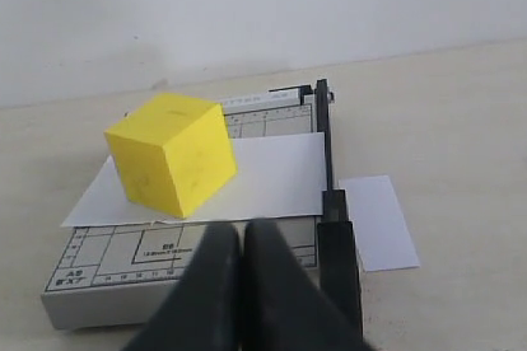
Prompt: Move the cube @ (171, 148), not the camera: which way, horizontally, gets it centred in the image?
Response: Right

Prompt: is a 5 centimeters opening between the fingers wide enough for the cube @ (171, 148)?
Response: No

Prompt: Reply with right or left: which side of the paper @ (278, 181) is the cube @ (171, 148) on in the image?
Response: Left

